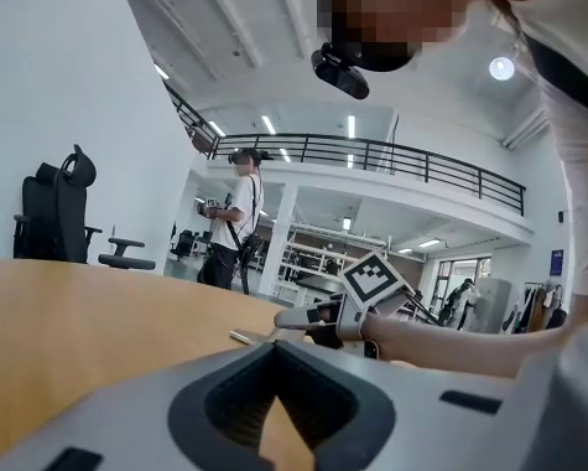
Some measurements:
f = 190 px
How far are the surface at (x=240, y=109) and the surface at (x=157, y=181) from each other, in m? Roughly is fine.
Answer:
Straight line: 5.71 m.
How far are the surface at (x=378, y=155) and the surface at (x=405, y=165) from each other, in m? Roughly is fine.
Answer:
Straight line: 0.76 m.
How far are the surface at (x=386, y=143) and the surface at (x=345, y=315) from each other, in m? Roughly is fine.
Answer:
Straight line: 4.99 m.
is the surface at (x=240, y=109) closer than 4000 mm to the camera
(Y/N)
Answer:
N
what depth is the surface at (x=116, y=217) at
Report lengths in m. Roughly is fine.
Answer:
About 1.56 m from the camera.
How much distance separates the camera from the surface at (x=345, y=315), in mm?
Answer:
224 mm from the camera.
